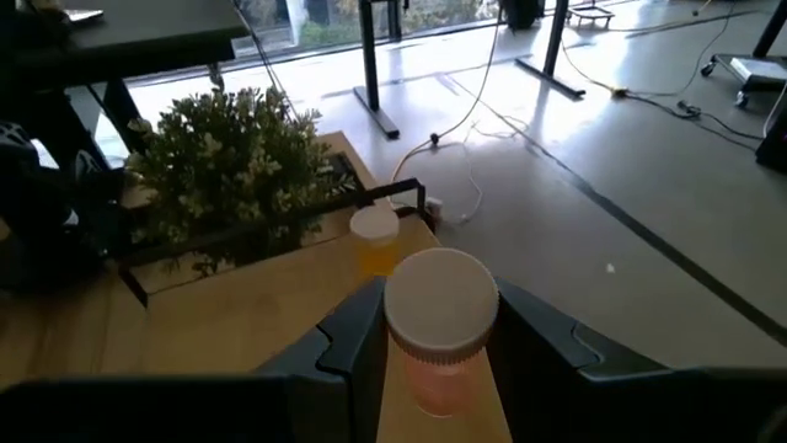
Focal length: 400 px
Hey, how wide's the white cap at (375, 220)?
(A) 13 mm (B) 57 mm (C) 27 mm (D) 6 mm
(C) 27 mm
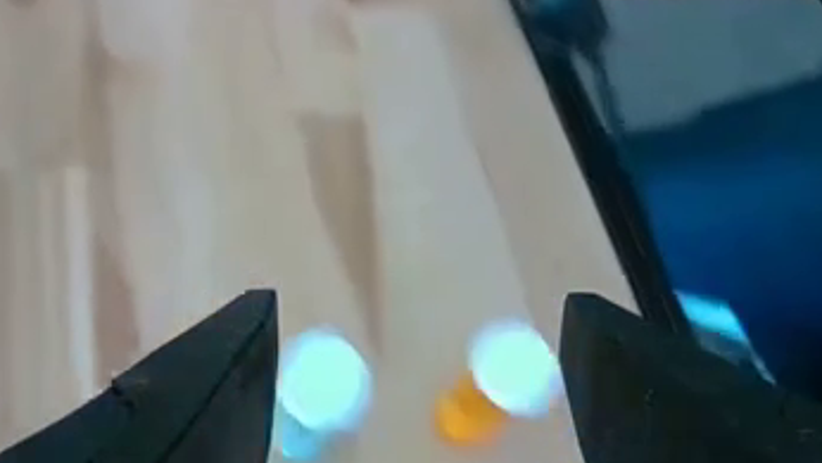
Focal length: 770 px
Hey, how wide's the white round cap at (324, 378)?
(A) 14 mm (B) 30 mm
(B) 30 mm
